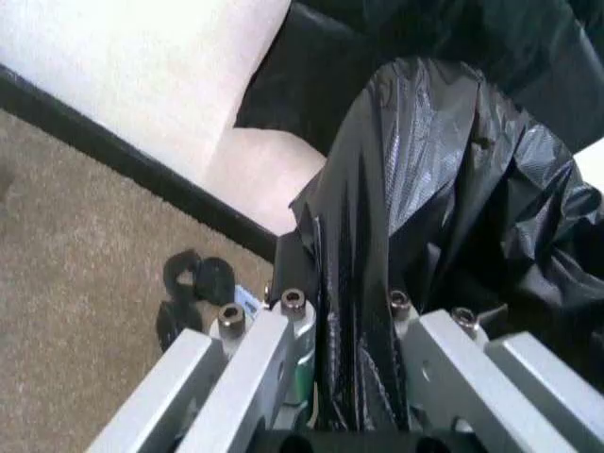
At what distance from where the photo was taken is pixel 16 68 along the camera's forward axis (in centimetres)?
34.7

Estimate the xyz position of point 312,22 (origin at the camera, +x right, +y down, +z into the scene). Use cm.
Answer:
(1.0, -12.8, 25.3)

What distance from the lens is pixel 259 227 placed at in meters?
0.500

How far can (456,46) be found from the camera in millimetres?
274

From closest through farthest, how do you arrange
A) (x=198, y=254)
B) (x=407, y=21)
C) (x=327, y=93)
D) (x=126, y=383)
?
1. (x=407, y=21)
2. (x=327, y=93)
3. (x=126, y=383)
4. (x=198, y=254)

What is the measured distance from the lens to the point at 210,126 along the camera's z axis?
384 mm

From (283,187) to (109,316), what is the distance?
254mm

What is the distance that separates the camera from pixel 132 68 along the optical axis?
33.7cm

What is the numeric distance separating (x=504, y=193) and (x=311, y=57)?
0.185 meters

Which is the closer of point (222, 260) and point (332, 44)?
point (332, 44)

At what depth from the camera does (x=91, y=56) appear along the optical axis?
330mm

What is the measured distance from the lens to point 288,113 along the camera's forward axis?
0.324 metres

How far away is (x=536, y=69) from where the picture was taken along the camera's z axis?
0.911 feet

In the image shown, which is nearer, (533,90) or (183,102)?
(533,90)

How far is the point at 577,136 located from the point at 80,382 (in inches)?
21.84

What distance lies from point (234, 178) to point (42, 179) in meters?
0.235

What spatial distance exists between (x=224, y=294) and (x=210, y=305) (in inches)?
0.94

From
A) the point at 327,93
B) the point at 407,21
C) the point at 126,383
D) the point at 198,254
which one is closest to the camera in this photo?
the point at 407,21

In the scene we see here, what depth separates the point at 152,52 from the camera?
32.4cm

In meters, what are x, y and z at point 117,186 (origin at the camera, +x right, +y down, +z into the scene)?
(-0.259, -0.045, 0.430)

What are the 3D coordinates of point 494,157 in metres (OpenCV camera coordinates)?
(0.096, -0.026, 0.151)

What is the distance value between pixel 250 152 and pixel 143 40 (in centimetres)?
15.1

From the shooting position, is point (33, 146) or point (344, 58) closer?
point (344, 58)
